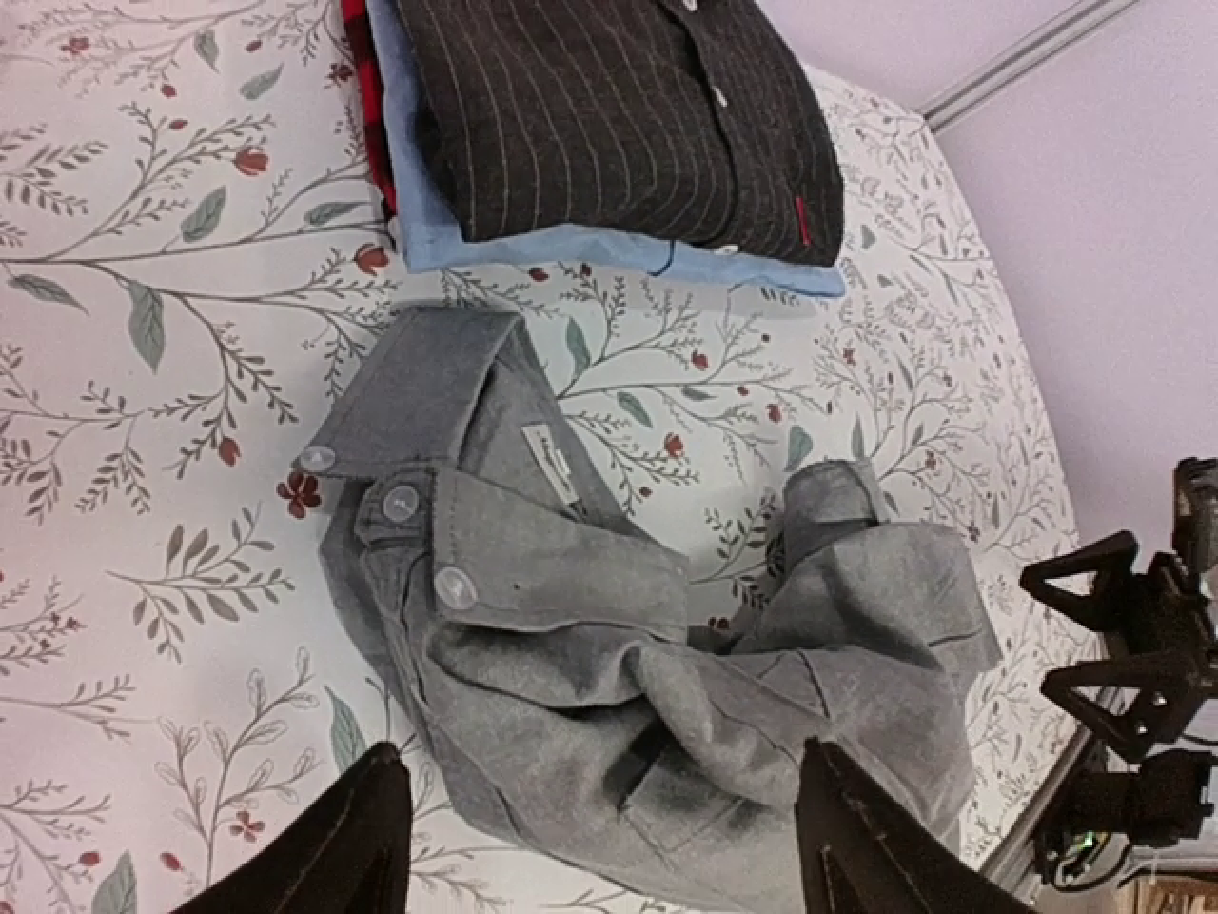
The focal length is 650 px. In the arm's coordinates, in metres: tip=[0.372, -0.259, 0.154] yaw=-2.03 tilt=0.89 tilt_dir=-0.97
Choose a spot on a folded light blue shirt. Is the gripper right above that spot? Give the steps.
Folded light blue shirt: pixel (573, 250)
Spot straight below the gripper: (455, 723)
Offset right in the picture ≈ 0.052 m
Offset up in the picture ≈ 0.181 m
Picture right, in the arm's axes = (cos(yaw), sin(yaw)) = (cos(-2.03), sin(-2.03)) = (-0.443, -0.896)
Picture up, in the arm's axes = (-sin(yaw), cos(yaw)) = (0.896, -0.443)
Move = offset right · picture right + offset up · picture up = 0.052 · (-0.443, -0.896) + 0.181 · (0.896, -0.443) = (0.139, -0.127) m
Goal = tip + move = (0.372, -0.259) + (0.139, -0.127) = (0.511, -0.386) m
Length of the move = √(0.139² + (-0.127)²) = 0.188 m
Lined up (within 0.02 m)? 0.188 ≥ 0.02, so no
